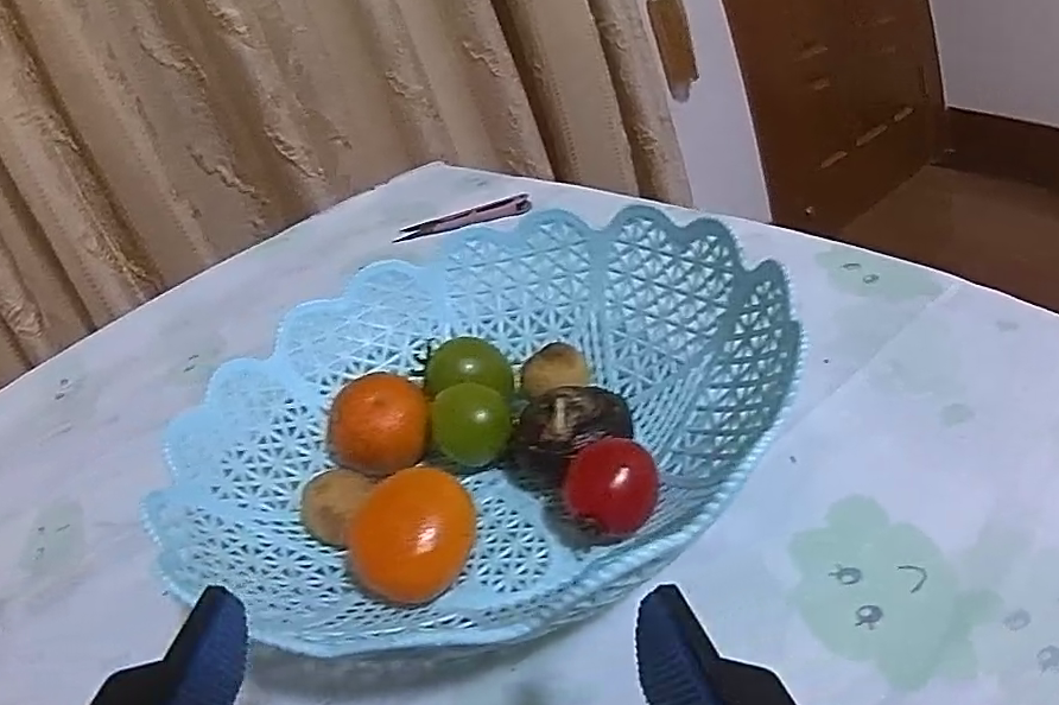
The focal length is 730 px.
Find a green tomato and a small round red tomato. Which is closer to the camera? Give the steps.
Green tomato: pixel (465, 415), depth: about 25.0 cm
Small round red tomato: pixel (610, 486), depth: about 20.1 cm
Compare the depths: 20.1 < 25.0
Answer: small round red tomato
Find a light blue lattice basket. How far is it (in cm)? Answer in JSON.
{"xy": [696, 336], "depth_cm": 24.1}
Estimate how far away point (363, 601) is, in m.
0.224
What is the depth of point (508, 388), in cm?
27.2
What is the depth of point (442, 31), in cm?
99.2
